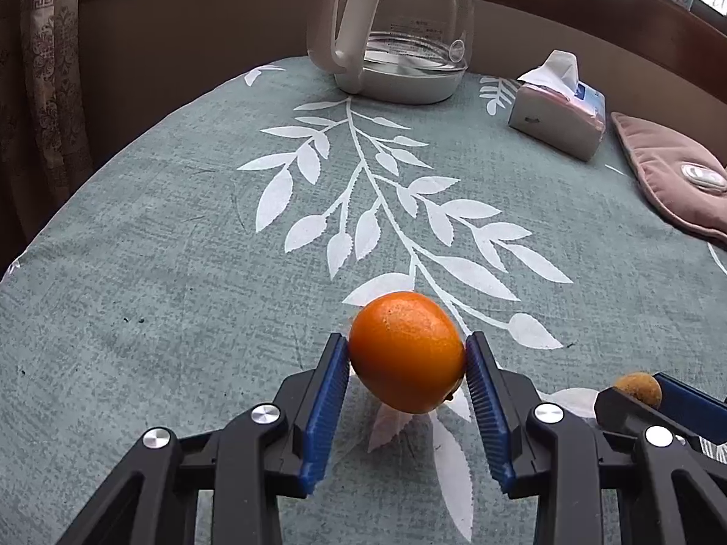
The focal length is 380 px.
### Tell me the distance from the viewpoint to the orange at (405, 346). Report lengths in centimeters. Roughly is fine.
11 centimeters

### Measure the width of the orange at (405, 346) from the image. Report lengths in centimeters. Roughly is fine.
4 centimeters

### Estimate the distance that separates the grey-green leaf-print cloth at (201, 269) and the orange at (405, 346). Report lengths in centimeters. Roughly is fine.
11 centimeters

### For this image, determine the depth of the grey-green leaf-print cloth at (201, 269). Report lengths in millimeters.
157 millimeters

